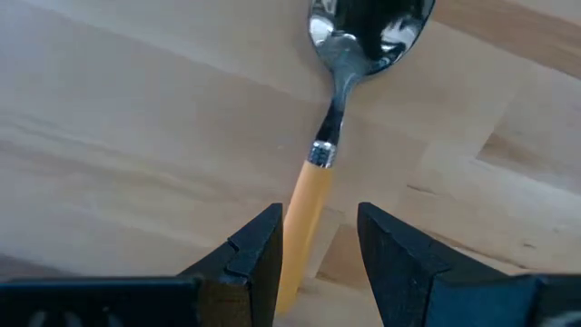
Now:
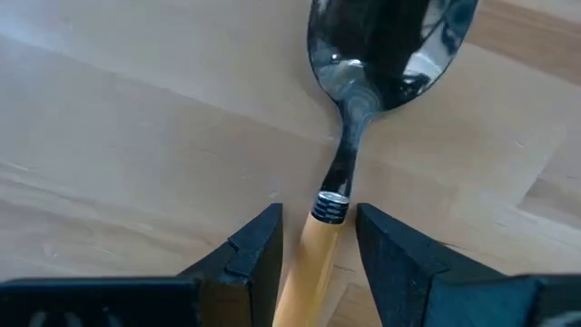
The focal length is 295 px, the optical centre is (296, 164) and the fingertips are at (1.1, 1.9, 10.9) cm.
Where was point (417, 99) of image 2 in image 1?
[394, 65]
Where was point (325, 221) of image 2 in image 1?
[318, 164]
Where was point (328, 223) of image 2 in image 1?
[320, 167]
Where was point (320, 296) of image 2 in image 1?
[312, 238]
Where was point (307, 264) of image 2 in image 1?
[301, 206]
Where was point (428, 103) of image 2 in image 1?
[404, 69]
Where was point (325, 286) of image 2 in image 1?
[317, 226]
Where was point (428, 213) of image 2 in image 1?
[402, 162]
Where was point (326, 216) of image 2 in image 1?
[319, 160]
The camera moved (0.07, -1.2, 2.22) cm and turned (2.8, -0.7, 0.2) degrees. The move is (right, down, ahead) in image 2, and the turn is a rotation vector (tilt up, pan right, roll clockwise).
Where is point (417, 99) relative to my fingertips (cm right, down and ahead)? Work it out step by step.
Match in image 1: (394, 65)
Lens distortion: small
With the camera's turn undone = (394, 65) rotated by (-2.8, 0.7, -0.2) degrees = (396, 80)
Disparity in x = 396 - 417 = -21 px
Pixels from centre = 396 - 296 = 100 px
Depth = (focal length * move right - pixels from centre * move ahead) / disparity = (295 * 0.07 - 100 * 2.22) / (-21) = (20.65 - 222) / (-21) = -201.35 / (-21) = 9.6 cm
Right of the camera = (x - centre x) * depth / focal length = (417 - 296) * 9.6 / 295 = 3.9 cm
Down from the camera = (y - centre y) * depth / focal length = (99 - 164) * 9.6 / 295 = -2.1 cm
From the fingertips = (right, down, depth) - fingertips = (3.9, -2.1, 9.6) - (1.1, 1.9, 10.9) = (2.8, -4.0, -1.3) cm
Between the fingers? no
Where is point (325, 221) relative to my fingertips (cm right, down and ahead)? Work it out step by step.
Match in image 1: (318, 164)
Lens distortion: small
With the camera's turn undone = (318, 164) rotated by (-2.8, 0.7, -0.2) degrees = (322, 178)
Disparity in y = 178 - 221 = -43 px
Pixels from centre = 178 - 164 = 14 px
Depth = (focal length * move down - pixels from centre * move ahead) / disparity = (295 * (-1.2) - 14 * 2.22) / (-43) = (-354 - 31.08) / (-43) = -385.08 / (-43) = 9.0 cm
Right of the camera = (x - centre x) * depth / focal length = (325 - 296) * 9.0 / 295 = 0.9 cm
Down from the camera = (y - centre y) * depth / focal length = (221 - 164) * 9.0 / 295 = 1.7 cm
From the fingertips = (right, down, depth) - fingertips = (0.9, 1.7, 9.0) - (1.1, 1.9, 10.9) = (-0.2, -0.2, -1.9) cm
Between the fingers? yes
